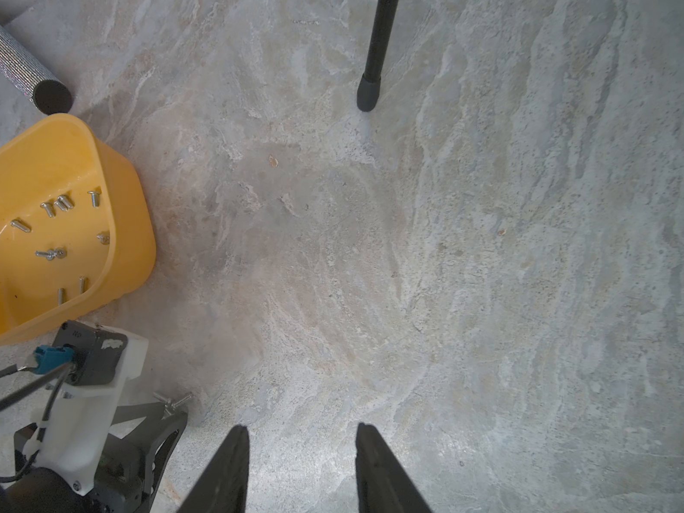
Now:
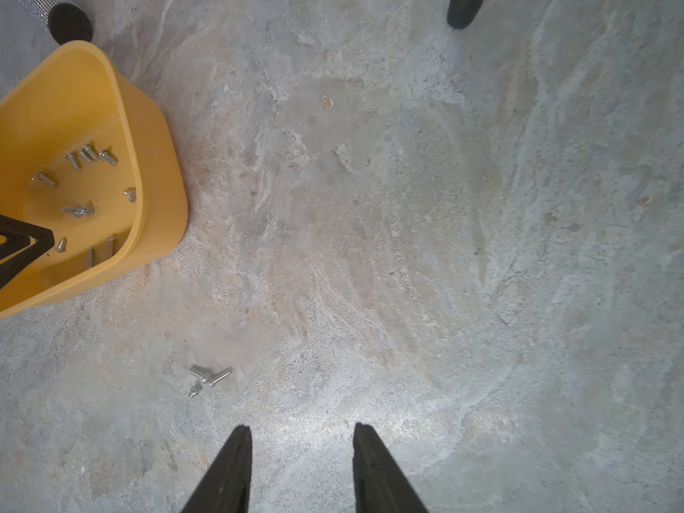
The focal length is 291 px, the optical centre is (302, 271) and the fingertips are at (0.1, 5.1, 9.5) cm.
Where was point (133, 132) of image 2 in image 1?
[109, 185]
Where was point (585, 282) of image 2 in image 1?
[471, 294]
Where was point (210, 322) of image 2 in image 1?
[176, 349]
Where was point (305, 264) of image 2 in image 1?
[260, 292]
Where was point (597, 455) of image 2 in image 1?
[496, 433]
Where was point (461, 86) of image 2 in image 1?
[372, 151]
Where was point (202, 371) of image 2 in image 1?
[167, 397]
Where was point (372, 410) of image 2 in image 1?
[321, 417]
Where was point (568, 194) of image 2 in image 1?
[452, 228]
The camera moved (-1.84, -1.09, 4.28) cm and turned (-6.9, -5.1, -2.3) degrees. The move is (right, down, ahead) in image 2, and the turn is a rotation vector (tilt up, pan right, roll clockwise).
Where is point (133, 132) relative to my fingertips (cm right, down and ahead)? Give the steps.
Same point in image 1: (109, 185)
Lens distortion: small, but non-square pixels can throw off triangulation
Depth ≈ 21.0 cm
Right of the camera ≈ -12.2 cm
Down from the camera ≈ -9.4 cm
Offset = (right, down, depth) − fingertips = (-12.2, -9.4, 21.0) − (0.1, 5.1, 9.5) = (-12.3, -14.5, 11.5) cm
Would closing now pinch that exact spot? no
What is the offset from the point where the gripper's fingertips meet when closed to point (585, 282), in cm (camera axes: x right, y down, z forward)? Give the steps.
Same point in image 1: (471, 294)
Lens distortion: small
Corrected for the turn = (471, 294) rotated by (6.9, 5.1, 2.3) degrees = (506, 267)
Shift in x = 506 − 585 = -79 px
Pixels from centre = 506 − 302 = 204 px
Depth = (focal length × move right − pixels from centre × move ahead) ÷ shift = (291 × (-1.84) − 204 × 4.28) ÷ (-79) = (-535.44 − 873.12) ÷ (-79) = -1408.56 ÷ (-79) = 17.8 cm
Right of the camera = (x − centre x) × depth ÷ focal length = (585 − 302) × 17.8 ÷ 291 = 17.3 cm
Down from the camera = (y − centre y) × depth ÷ focal length = (282 − 271) × 17.8 ÷ 291 = 0.7 cm
Offset = (right, down, depth) − fingertips = (17.3, 0.7, 17.8) − (0.1, 5.1, 9.5) = (17.2, -4.4, 8.3) cm
Would closing now pinch that exact spot? no
